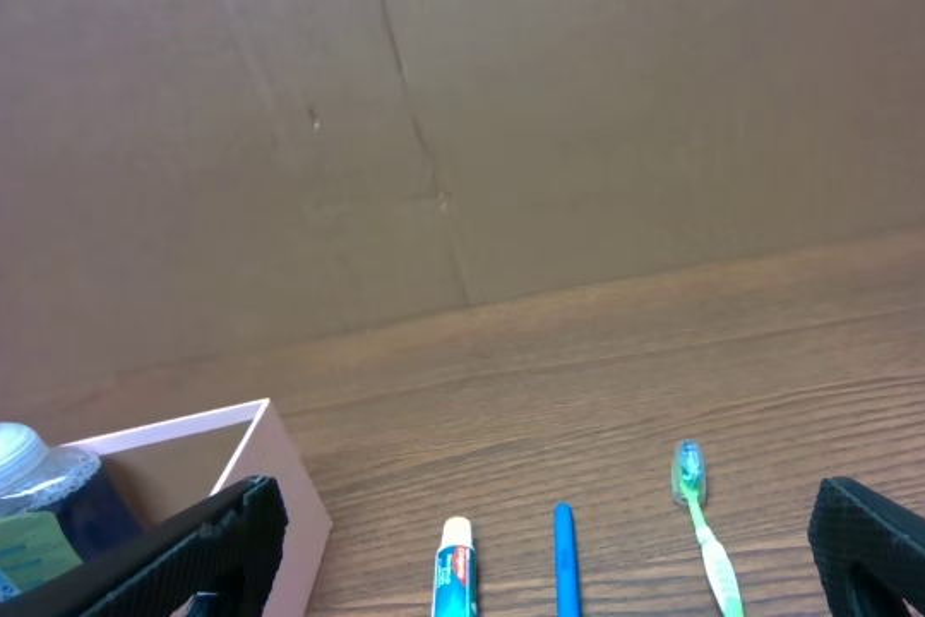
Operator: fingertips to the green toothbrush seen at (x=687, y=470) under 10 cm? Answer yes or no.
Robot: no
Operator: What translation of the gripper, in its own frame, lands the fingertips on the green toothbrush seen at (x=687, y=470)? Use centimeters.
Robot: 8.5 right, then 15.1 down, then 18.4 forward
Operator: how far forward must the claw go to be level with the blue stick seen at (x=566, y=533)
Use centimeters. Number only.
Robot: 15.7
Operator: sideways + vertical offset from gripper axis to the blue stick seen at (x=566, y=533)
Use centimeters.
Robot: 1.4 right, then 17.2 down
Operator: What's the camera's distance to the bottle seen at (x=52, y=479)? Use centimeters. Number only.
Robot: 29.5
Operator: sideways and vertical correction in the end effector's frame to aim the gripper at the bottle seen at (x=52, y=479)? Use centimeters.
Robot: 26.3 left, then 13.6 down
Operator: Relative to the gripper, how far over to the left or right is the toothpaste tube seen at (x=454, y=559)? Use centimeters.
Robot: 4.6 left
